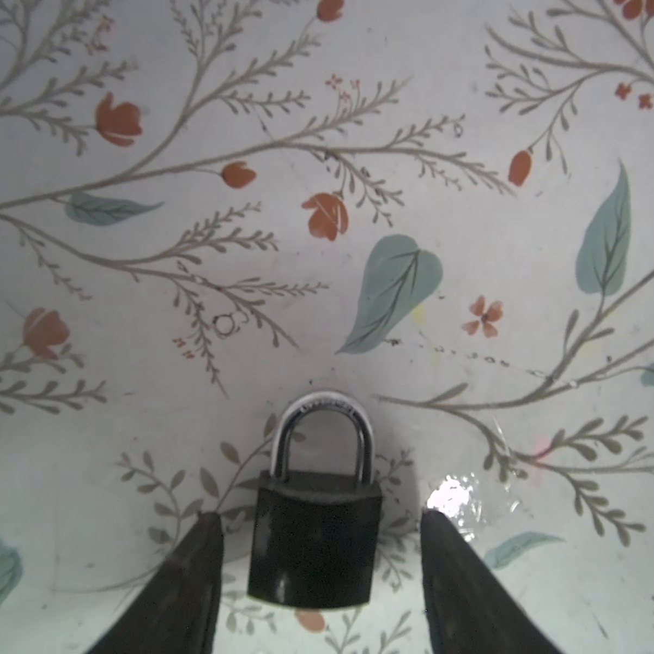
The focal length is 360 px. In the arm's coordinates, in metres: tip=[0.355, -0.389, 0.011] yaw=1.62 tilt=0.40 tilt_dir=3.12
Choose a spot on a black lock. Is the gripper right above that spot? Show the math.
Black lock: at (315, 537)
Where the gripper would land: (323, 535)
Offset right in the image ≈ -0.002 m
Offset up in the image ≈ 0.002 m
Image right, in the arm's axes = (cos(yaw), sin(yaw)) = (cos(1.62), sin(1.62)) = (-0.049, 0.999)
Image up, in the arm's axes = (-sin(yaw), cos(yaw)) = (-0.999, -0.049)
Move = offset right · image right + offset up · image up = -0.002 · (-0.049, 0.999) + 0.002 · (-0.999, -0.049) = (-0.002, -0.002) m
Target = tip + move = (0.355, -0.389) + (-0.002, -0.002) = (0.353, -0.391) m
Length of the move = √((-0.002)² + (-0.002)²) = 0.003 m
Lined up (within 0.02 m)? 0.003 < 0.02, so yes
